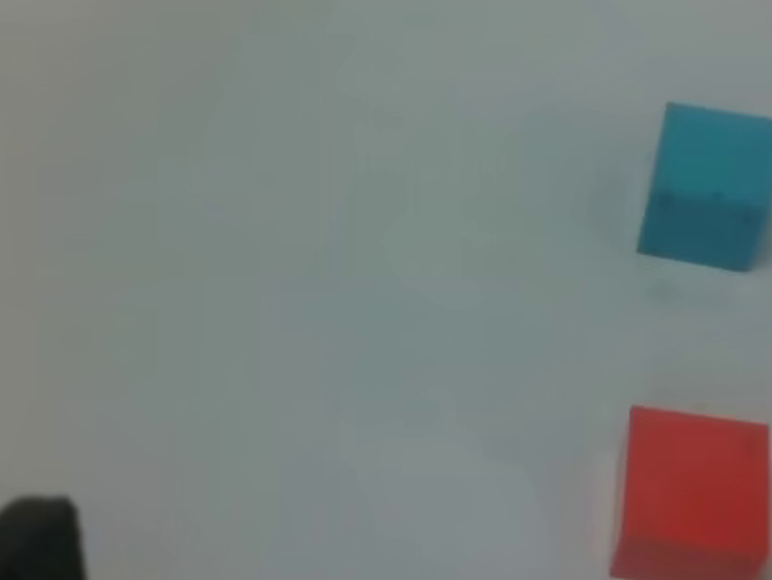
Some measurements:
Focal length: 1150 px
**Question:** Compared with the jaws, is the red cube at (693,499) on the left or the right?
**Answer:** Right

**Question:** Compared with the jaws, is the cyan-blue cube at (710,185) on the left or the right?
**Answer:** Right

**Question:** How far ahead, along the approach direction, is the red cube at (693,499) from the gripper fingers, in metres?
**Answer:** About 0.171 m

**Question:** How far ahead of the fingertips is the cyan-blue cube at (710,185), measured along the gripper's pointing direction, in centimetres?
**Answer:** About 25.9 cm

